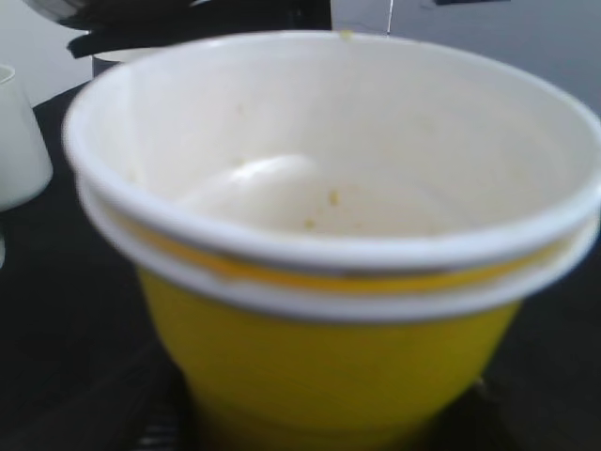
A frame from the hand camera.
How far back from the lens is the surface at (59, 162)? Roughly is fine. About 403mm
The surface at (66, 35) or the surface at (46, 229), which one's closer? The surface at (46, 229)
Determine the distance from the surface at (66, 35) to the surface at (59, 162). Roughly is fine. About 270mm
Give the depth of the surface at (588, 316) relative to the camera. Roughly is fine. About 263mm
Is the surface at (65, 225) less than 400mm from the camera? Yes
